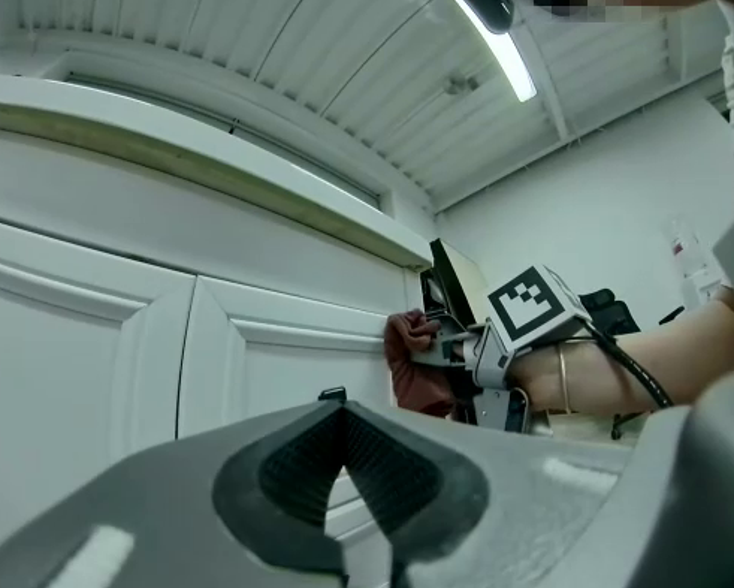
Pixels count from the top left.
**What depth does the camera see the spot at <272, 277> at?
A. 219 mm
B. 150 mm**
A

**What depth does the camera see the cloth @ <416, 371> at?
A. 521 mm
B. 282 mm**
B

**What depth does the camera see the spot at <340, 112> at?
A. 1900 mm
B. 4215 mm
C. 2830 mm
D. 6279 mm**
A

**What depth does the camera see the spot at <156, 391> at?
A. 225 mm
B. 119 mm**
B

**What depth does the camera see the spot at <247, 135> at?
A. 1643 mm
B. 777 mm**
A

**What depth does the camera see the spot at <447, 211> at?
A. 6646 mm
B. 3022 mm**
B

